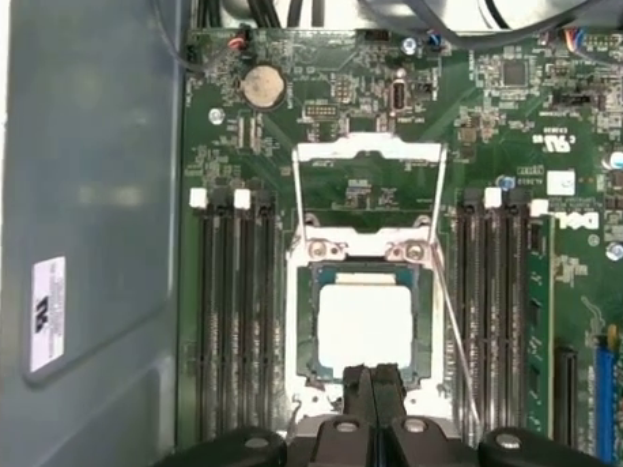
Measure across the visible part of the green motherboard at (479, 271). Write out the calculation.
Actual size ≈ 18.4 cm
Endpoints: (473, 439), (489, 55)
Size in the image = √((489 - 473)² + (439 - 55)²) = 384 px
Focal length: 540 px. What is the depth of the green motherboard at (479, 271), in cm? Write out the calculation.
Depth = focal length · actual size / size in the image = 540 · 18.4 / 384 = 25.9 cm
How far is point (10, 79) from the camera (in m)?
0.125
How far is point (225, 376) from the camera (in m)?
0.259
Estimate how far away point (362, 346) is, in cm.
25.2
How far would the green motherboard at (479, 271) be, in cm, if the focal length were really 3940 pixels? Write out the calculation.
Depth = focal length · actual size / size in the image = 3940 · 18.4 / 384 = 188.8 cm
